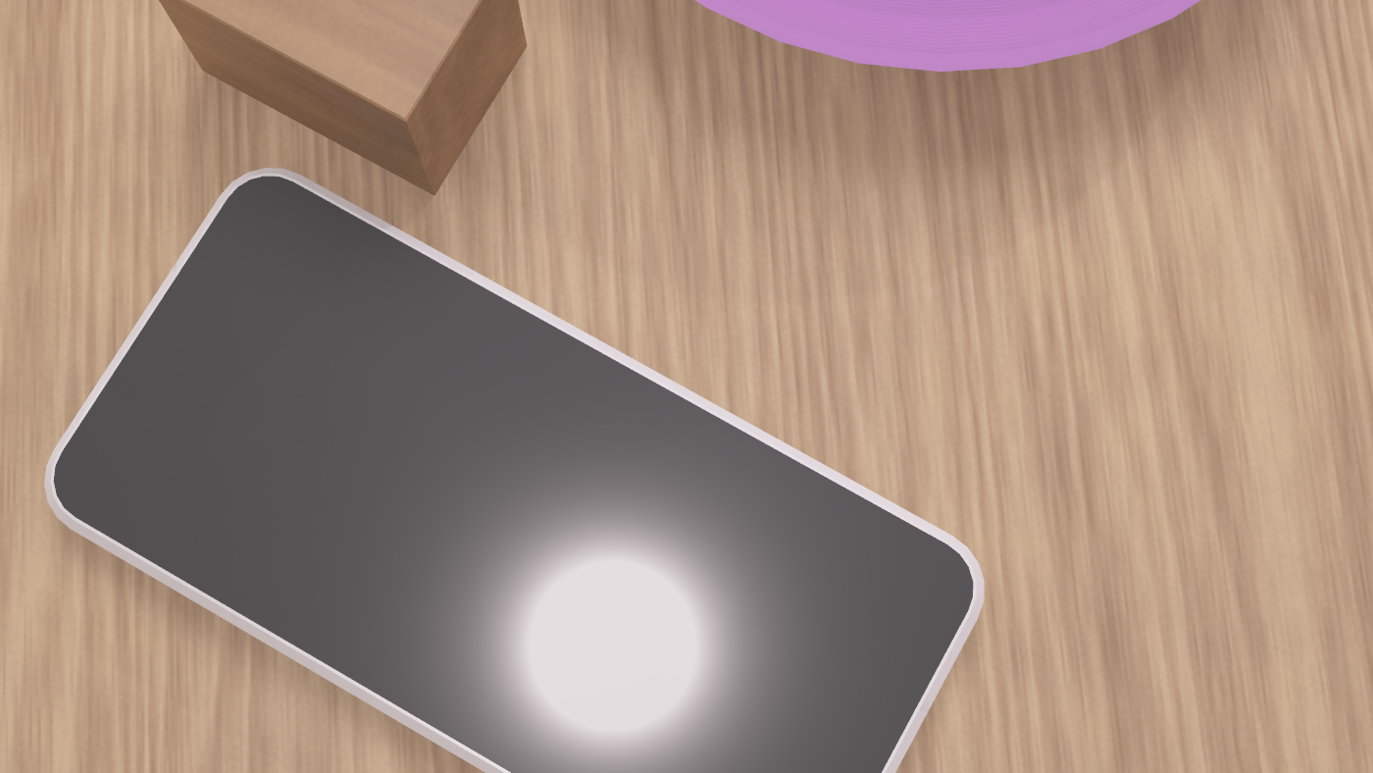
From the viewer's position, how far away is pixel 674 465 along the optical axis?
1.040 feet

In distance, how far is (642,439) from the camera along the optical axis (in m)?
0.318

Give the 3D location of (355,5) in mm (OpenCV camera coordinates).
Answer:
(-52, -59, 306)

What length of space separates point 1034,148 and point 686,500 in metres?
0.087

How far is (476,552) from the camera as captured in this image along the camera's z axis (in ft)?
1.030

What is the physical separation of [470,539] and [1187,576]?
11.7cm

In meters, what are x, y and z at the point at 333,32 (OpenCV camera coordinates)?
(-0.055, -0.055, 0.305)

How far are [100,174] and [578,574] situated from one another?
0.359ft

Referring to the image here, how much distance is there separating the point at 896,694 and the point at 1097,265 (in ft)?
0.269

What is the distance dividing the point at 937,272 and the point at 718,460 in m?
0.051

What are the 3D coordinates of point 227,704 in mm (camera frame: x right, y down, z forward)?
(-74, 51, 316)

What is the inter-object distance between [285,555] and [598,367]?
2.31 inches

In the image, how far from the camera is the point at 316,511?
0.315 metres

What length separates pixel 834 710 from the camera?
1.011 feet

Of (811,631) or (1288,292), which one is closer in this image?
(811,631)

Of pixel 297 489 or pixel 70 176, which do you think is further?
pixel 70 176

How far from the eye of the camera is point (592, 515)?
1.034 ft

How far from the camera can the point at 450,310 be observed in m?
0.323

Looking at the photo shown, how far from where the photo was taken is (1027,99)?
340 millimetres

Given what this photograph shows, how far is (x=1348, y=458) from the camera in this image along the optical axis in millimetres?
326

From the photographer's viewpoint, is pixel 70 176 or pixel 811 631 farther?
pixel 70 176
